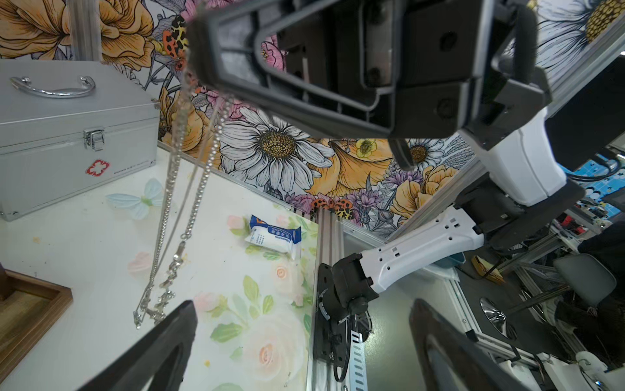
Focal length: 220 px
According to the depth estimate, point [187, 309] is 3.5 inches from the camera.
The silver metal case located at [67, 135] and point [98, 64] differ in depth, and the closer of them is the silver metal case located at [67, 135].
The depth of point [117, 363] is 2.5 inches.
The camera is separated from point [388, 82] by 3.6 inches.
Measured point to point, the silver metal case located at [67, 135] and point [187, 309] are 17.2 inches apart.
